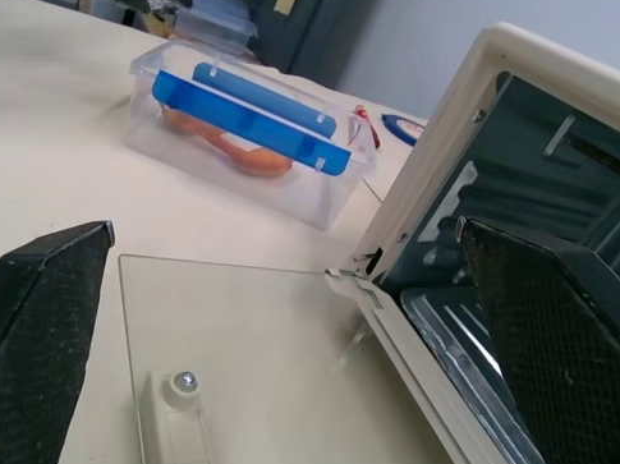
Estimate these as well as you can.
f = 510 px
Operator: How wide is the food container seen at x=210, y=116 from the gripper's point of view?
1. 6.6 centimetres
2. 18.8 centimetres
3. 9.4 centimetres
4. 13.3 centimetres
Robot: 2
